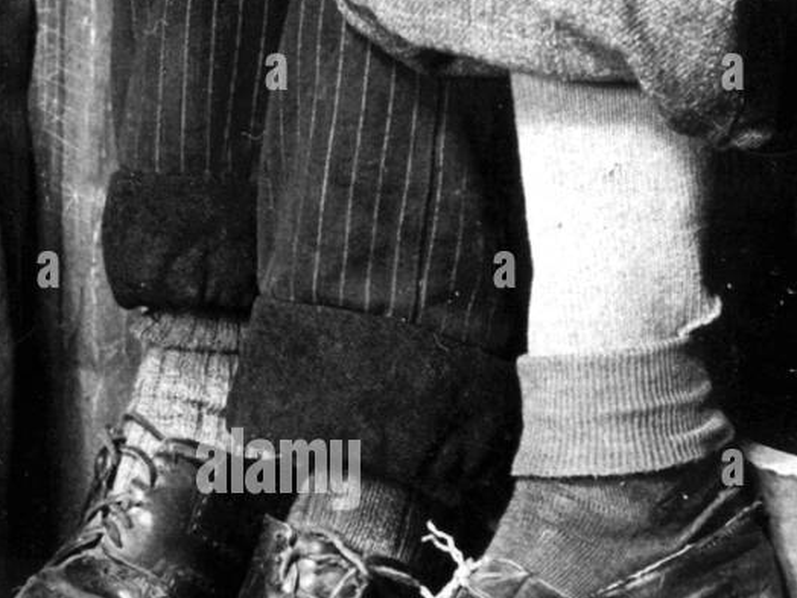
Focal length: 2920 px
<question>Along the viewing direction, how far away is the dark trouser cuff seen at column 379, row 397 (meters)?</question>
<answer>It's 1.22 metres away.</answer>
<question>For this photo, is the surface at column 603, row 171 or the surface at column 58, row 110 closer to the camera?</question>
<answer>The nearer one is the surface at column 603, row 171.</answer>
<question>How far is it from the surface at column 58, row 110 over to the dark trouser cuff seen at column 379, row 397 (meters)?</question>
<answer>The distance is about 0.27 metres.</answer>
<question>Guess how far the surface at column 108, row 343 is from the lens. I need it in meters.</question>
<answer>1.39 metres from the camera.</answer>
<question>What's the depth to the surface at column 209, row 464 (meters)?</question>
<answer>1.30 metres, roughly.</answer>
<question>I'm wondering how far the surface at column 603, row 171 is from the surface at column 108, row 343. I need it in meters.</question>
<answer>roughly 0.31 metres</answer>
